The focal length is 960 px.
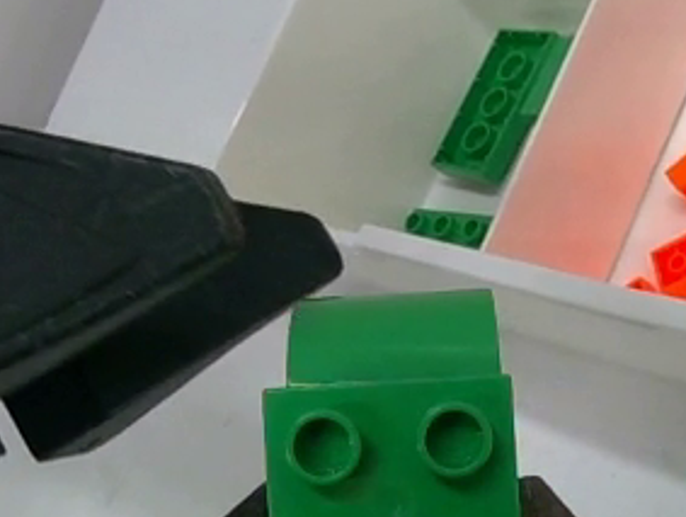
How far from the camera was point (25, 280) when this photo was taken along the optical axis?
0.134 metres

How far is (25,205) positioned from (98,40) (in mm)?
634

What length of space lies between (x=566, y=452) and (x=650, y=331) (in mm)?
97

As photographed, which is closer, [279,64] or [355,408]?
[355,408]

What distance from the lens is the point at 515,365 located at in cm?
33.7

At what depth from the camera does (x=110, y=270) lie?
13.3 centimetres

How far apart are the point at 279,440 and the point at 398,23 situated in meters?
0.288

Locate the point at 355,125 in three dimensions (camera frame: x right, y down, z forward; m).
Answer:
(0.006, -0.051, 0.383)

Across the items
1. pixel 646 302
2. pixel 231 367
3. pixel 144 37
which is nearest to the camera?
pixel 646 302

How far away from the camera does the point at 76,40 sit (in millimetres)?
830

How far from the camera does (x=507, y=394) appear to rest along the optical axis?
0.416 ft

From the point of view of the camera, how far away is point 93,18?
0.837m

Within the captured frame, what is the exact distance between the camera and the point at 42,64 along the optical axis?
81.4 cm

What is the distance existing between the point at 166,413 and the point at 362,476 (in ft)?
1.203

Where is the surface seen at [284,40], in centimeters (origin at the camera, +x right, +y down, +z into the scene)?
(-2.0, -7.8, 36.3)

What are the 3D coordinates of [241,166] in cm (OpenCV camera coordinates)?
(-3.6, -3.2, 35.9)

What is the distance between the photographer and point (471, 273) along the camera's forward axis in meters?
0.240

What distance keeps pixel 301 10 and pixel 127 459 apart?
0.243 meters

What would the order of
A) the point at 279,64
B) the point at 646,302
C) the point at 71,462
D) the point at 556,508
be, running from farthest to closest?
the point at 71,462 → the point at 279,64 → the point at 646,302 → the point at 556,508

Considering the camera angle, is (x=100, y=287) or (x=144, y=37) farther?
(x=144, y=37)

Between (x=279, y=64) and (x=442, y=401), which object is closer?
(x=442, y=401)

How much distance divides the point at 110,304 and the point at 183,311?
0.177ft

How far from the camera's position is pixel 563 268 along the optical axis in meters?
0.299
